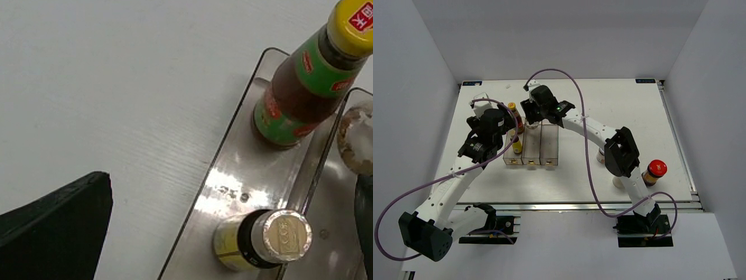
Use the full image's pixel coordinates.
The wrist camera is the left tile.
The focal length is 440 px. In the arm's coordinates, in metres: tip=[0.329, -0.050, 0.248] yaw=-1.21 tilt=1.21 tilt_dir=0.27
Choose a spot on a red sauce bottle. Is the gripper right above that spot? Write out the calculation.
Red sauce bottle: pixel (321, 74)
Going straight down, the gripper lands at: (176, 238)
Gap right in the picture ~ 0.071 m
Gap up in the picture ~ 0.086 m
Picture right, in the arm's axes = (cos(yaw), sin(yaw)) = (cos(-1.21), sin(-1.21)) = (0.353, -0.936)
Picture up, in the arm's axes = (-sin(yaw), cos(yaw)) = (0.936, 0.353)
Move = gap right * picture right + gap up * picture up = 0.071 * (0.353, -0.936) + 0.086 * (0.936, 0.353) = (0.106, -0.036) m
Goal = tip + move = (0.329, -0.050) + (0.106, -0.036) = (0.435, -0.086) m
Length of the move = sqrt(0.106**2 + (-0.036)**2) = 0.112 m
Lined up (within 0.02 m)? 0.112 >= 0.02, so no
